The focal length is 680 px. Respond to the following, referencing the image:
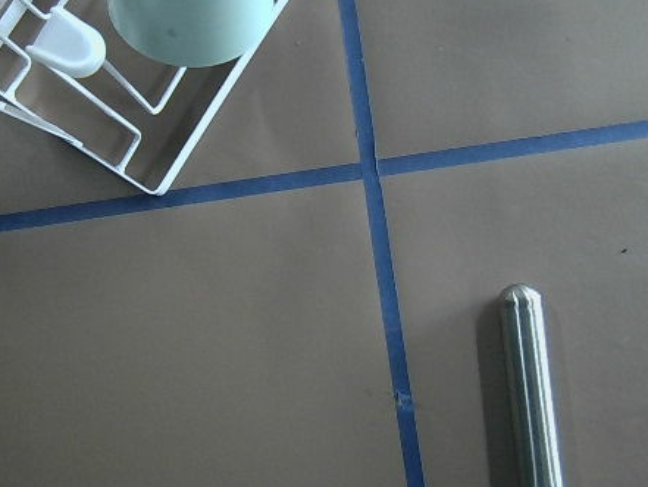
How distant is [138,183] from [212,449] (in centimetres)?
15.9

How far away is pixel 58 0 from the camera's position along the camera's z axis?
1.301 feet

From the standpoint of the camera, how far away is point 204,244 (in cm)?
39.5

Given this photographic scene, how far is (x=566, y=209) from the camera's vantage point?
1.286 ft

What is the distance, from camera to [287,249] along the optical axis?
0.39 metres

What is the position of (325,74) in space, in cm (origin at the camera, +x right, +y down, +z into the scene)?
(0.1, -9.8, 39.6)

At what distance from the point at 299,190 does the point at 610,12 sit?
0.21 m

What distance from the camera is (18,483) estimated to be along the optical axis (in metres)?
0.39

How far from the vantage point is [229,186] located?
39.6 cm

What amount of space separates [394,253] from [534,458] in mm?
135

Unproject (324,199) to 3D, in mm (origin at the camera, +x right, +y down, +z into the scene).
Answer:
(0, -25, 395)

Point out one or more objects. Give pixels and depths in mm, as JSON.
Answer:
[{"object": "cup rack", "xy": [69, 44], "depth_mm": 240}, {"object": "metal muddler", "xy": [540, 450], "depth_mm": 372}]

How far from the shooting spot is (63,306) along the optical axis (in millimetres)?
395

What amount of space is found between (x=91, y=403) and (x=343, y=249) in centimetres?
17.1

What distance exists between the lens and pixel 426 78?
39.5cm
